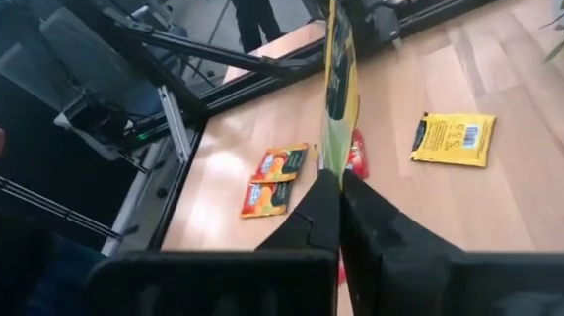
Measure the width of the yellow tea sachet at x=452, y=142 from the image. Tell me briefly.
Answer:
Measured across, the yellow tea sachet at x=452, y=142 comes to 7.4 centimetres.
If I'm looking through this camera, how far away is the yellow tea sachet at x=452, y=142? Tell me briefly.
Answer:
The camera sees the yellow tea sachet at x=452, y=142 at a depth of 33.3 centimetres.
